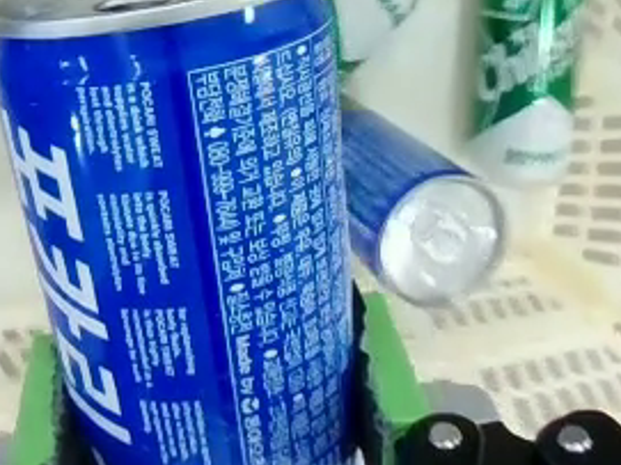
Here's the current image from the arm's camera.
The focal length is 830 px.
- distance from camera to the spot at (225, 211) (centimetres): 10.7
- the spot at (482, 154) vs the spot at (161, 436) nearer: spot at (161, 436)
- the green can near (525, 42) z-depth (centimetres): 37.5
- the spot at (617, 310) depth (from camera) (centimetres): 39.7
